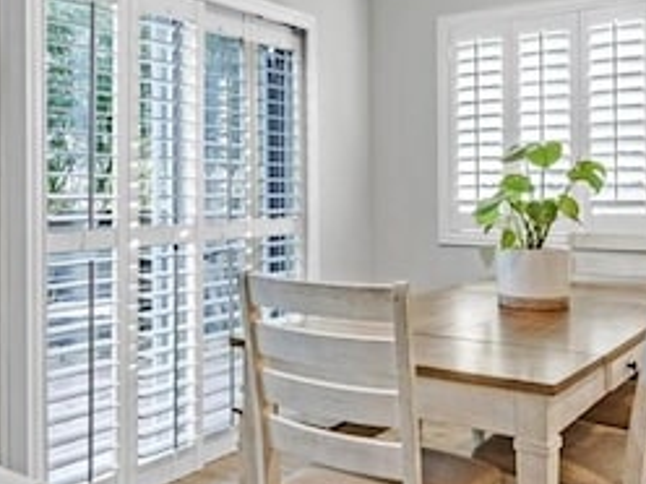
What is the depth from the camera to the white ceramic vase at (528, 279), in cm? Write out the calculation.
Opposite edges: (495, 278), (572, 278)
True size parallel to the image plane: about 25.7 cm
Size in the image = 572 - 495 = 77 px
Focal length: about 750 px
Distance = focal length * true size / size in the image = 750 * 25.7 / 77 = 250.3 cm
